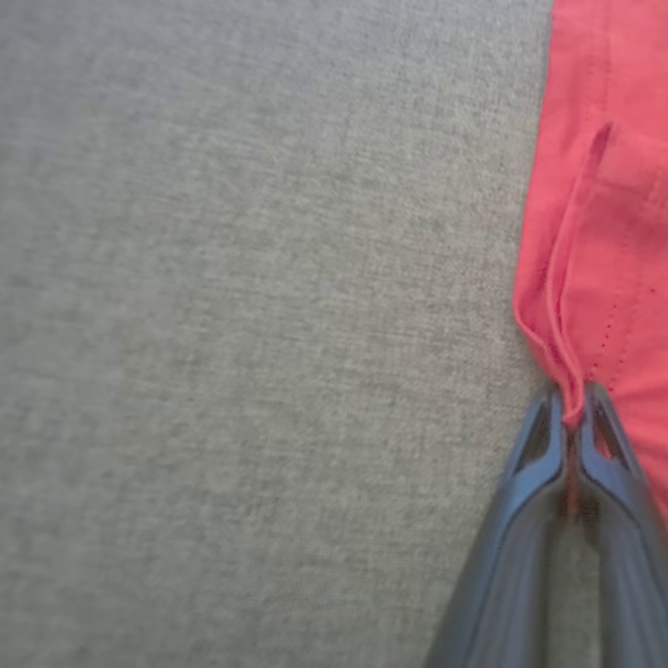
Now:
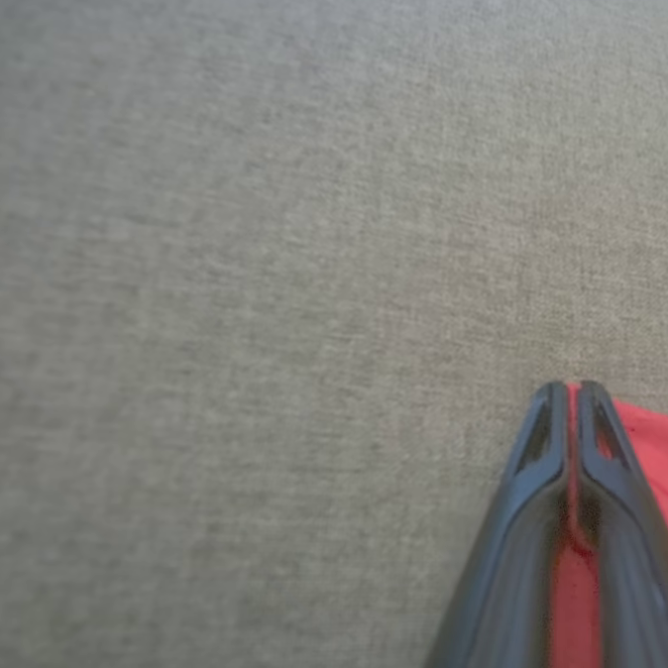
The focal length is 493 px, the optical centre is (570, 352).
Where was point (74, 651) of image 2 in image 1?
out of view
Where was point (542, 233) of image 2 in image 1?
out of view
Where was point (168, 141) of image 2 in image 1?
out of view
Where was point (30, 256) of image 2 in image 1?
out of view
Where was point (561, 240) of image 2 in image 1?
out of view
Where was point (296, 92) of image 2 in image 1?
out of view
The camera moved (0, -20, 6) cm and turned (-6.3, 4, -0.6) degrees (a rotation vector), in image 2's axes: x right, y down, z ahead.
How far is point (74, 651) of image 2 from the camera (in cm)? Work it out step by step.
Match in image 1: out of view, so can't triangulate
Estimated depth ≈ 6.3 cm
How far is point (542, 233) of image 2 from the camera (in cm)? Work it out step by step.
Match in image 1: out of view, so can't triangulate
Estimated depth ≈ 11.2 cm
